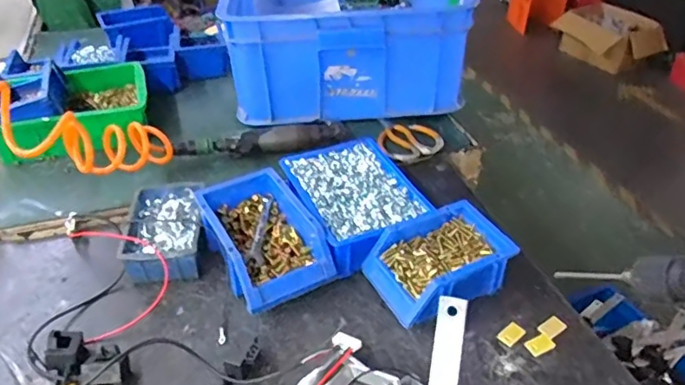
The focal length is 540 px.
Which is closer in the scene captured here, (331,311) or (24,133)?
(331,311)

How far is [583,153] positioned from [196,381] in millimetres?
2038

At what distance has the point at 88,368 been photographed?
548 mm

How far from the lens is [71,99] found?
95.7cm

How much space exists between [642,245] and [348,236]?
4.570ft

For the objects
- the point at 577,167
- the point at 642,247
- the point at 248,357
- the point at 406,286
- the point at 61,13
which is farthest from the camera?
the point at 577,167

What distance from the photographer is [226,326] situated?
62.3 centimetres

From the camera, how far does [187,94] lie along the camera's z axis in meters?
1.068

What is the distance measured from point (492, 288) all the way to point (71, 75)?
31.19 inches

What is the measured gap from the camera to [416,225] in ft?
2.181

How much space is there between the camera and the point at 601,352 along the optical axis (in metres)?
0.591

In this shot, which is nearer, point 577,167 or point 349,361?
point 349,361

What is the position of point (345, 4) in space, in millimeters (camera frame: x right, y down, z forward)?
(7, -459, 1322)

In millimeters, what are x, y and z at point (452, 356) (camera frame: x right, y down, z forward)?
(82, 123, 403)

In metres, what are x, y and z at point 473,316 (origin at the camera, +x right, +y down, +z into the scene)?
(0.153, 0.144, 0.628)

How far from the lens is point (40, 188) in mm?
800

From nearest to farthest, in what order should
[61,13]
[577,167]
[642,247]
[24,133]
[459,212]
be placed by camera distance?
[459,212] → [24,133] → [61,13] → [642,247] → [577,167]

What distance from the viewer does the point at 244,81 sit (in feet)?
3.015

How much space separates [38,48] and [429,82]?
3.033ft

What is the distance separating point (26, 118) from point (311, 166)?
0.439m

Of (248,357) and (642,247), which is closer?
(248,357)

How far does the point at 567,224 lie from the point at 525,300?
1418 millimetres

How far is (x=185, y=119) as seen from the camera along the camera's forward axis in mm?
988
